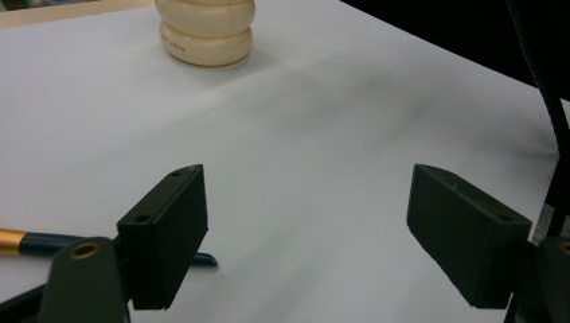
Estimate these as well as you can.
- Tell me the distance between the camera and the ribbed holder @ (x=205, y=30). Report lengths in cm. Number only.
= 28.2
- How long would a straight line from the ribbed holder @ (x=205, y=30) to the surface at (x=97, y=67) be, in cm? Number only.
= 11.3
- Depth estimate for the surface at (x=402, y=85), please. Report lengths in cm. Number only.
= 36.0
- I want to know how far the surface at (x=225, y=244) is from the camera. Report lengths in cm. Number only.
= 18.3
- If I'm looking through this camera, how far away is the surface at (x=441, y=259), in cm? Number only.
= 8.6
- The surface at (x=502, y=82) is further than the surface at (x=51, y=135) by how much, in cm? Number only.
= 18.9
